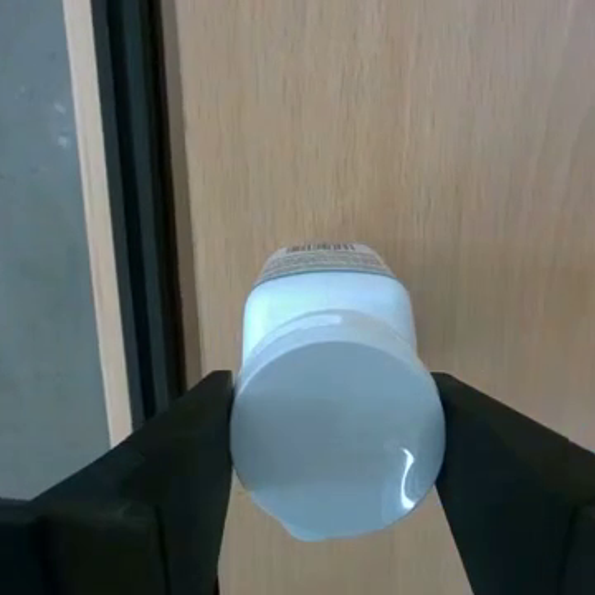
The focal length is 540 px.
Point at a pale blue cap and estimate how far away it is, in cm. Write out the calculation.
Pixel: (331, 410)
Edges: (328, 313), (344, 536)
Apparent span = √((344 - 328)² + (536 - 313)²) = 224 px
Real span ≈ 4.0 cm
Distance = focal length × real span / apparent span = 540 × 4.0 / 224 = 9.6 cm
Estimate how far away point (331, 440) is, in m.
0.090
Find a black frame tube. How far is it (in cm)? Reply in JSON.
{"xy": [133, 197], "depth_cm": 20.5}
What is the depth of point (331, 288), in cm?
11.2
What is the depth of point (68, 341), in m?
1.134
